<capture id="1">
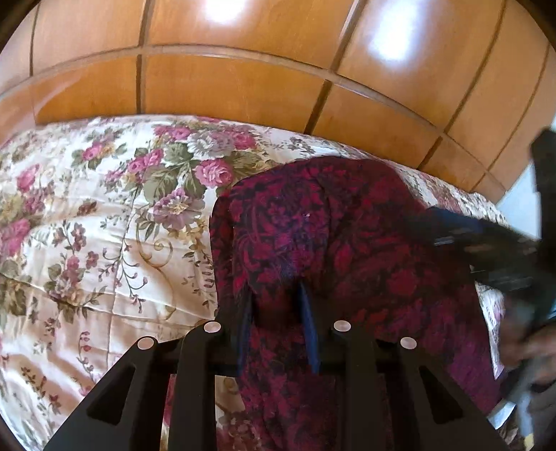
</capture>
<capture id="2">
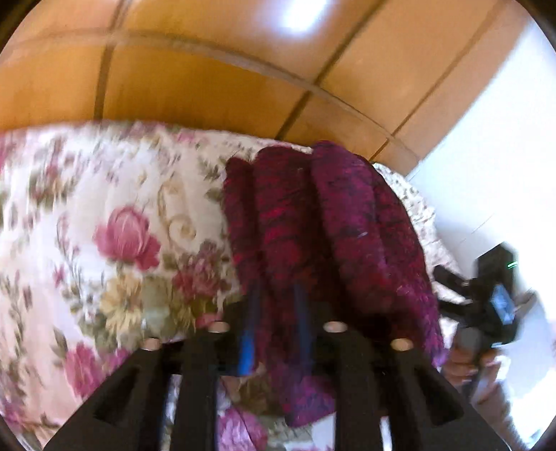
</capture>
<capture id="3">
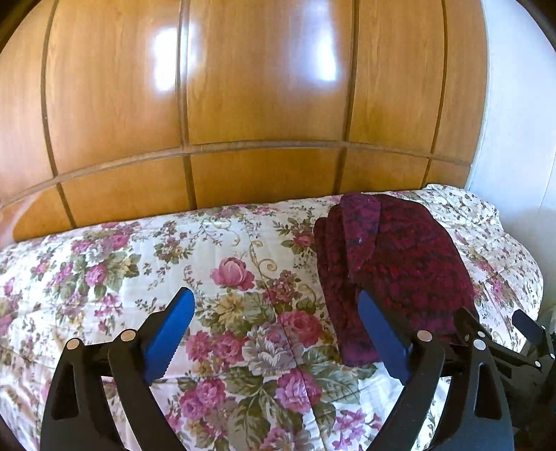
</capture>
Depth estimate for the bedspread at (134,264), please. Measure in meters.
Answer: 0.322 m
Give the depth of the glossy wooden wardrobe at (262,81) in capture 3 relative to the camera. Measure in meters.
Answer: 0.394 m
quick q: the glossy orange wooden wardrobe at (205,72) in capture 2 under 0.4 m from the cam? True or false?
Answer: True
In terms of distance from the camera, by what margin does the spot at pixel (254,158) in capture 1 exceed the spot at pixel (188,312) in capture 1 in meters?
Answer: 0.149 m
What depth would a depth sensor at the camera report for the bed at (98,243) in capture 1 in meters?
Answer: 0.173 m
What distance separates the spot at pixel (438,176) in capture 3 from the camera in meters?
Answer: 0.668 m
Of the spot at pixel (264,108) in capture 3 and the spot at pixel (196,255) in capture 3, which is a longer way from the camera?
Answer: The spot at pixel (264,108) in capture 3
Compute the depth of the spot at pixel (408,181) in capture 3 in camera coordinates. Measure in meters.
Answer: 0.644 m
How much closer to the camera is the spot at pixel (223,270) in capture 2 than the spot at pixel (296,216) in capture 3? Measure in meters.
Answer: 0.255 m
